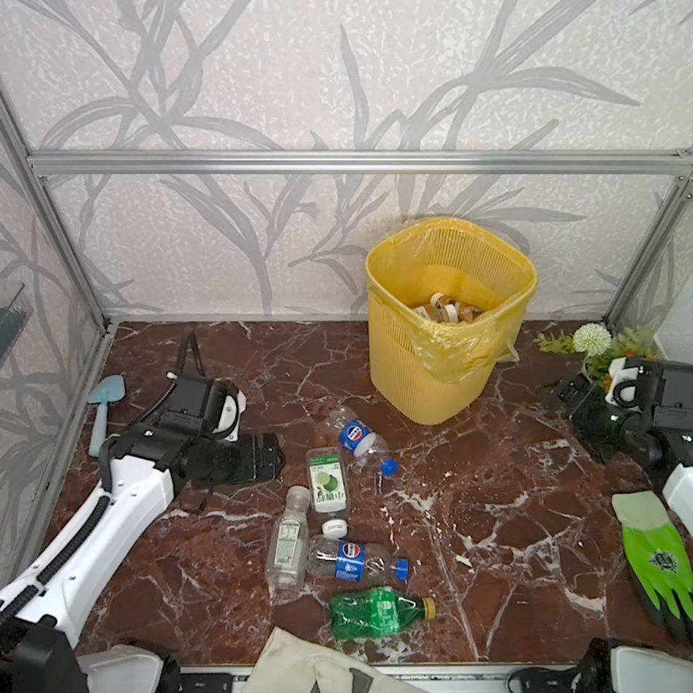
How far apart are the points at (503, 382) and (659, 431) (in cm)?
53.7
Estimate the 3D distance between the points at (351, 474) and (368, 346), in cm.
24.9
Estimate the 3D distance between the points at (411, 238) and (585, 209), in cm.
37.9
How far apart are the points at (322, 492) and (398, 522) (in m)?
0.14
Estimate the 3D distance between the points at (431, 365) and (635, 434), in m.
0.32
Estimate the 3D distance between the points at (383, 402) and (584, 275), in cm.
54.9
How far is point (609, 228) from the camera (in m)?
1.11
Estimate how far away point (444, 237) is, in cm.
101.4
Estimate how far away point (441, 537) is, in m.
0.91
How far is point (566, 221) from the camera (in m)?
1.10
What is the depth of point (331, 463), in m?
0.96
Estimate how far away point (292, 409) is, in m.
1.09
